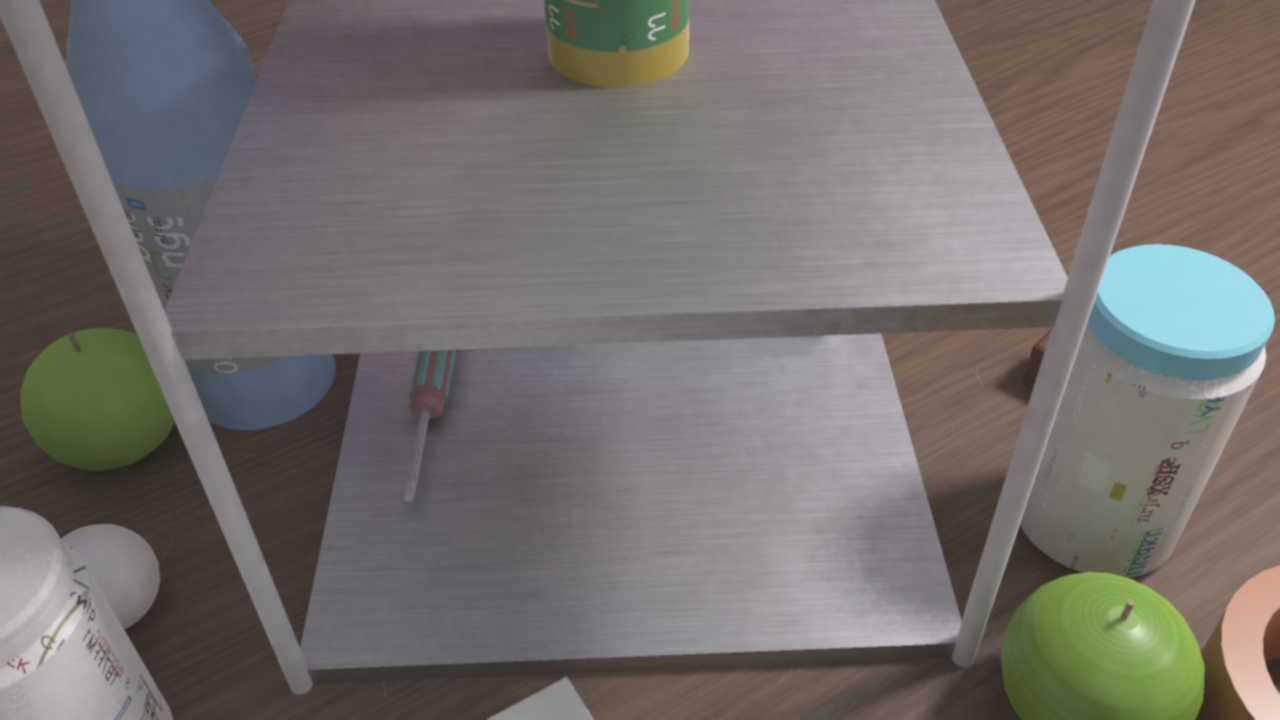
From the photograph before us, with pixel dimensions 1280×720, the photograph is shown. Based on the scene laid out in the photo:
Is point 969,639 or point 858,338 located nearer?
point 969,639

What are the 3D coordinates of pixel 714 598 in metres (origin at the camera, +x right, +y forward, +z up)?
(0.032, 0.498, -0.103)

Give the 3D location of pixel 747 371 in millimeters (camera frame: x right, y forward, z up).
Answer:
(56, 599, -6)

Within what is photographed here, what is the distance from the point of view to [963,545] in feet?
1.738

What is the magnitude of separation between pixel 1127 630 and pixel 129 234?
0.359 metres

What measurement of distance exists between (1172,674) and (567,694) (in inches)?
8.66

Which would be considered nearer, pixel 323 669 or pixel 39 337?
pixel 323 669

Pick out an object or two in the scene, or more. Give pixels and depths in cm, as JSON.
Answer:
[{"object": "jar", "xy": [1147, 408], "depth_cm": 43.9}]

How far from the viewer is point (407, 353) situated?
61.4 cm

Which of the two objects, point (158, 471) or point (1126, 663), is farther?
point (158, 471)

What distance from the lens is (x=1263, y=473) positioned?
1.829 feet

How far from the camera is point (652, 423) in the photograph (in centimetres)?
57.3

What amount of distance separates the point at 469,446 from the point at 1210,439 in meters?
0.328

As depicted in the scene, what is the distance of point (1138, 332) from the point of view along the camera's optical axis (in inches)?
16.84

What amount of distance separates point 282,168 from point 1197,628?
0.420 metres

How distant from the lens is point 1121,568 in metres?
0.503

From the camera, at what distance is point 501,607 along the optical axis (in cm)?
49.6

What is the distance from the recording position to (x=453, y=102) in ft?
1.440
